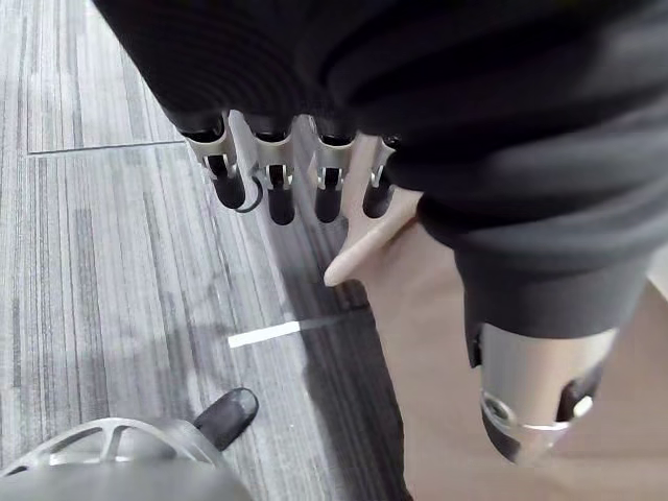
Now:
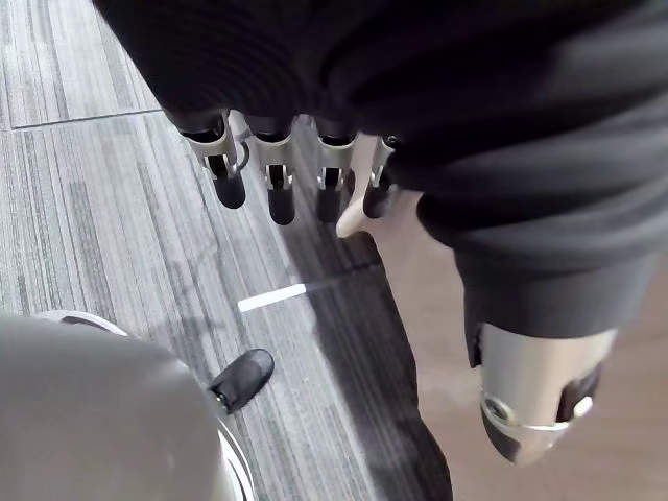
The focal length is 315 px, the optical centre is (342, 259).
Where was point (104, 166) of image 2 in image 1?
[112, 194]
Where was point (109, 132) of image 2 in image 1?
[120, 161]
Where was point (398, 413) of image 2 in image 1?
[388, 471]
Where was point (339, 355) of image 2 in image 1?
[329, 401]
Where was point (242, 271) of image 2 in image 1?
[236, 306]
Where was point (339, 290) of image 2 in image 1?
[335, 331]
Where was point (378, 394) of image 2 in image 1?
[367, 447]
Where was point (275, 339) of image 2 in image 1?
[262, 380]
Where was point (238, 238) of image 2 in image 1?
[235, 272]
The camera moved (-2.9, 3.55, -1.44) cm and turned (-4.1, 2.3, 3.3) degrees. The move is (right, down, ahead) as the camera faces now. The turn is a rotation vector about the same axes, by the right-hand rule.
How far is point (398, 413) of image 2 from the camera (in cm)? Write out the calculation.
Match in image 1: (388, 471)
Lens distortion: small
Without the rotation = (388, 471) rotated by (4.1, -2.3, -3.3) degrees = (384, 436)
Shift in y = 436 − 413 = 23 px
Pixels from centre = 436 − 259 = 177 px
Depth = (focal length × move down − pixels from centre × move ahead) / shift = (315 × 3.55 − 177 × (-1.44)) / 23 = (1118.25 − (-254.88)) / 23 = 1373.13 / 23 = 59.7 cm
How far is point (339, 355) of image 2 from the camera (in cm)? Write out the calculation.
Match in image 1: (329, 401)
Lens distortion: small
Without the rotation = (329, 401) rotated by (4.1, -2.3, -3.3) degrees = (324, 376)
Shift in y = 376 − 355 = 21 px
Pixels from centre = 376 − 259 = 117 px
Depth = (focal length × move down − pixels from centre × move ahead) / shift = (315 × 3.55 − 117 × (-1.44)) / 21 = (1118.25 − (-168.48)) / 21 = 1286.73 / 21 = 61.3 cm
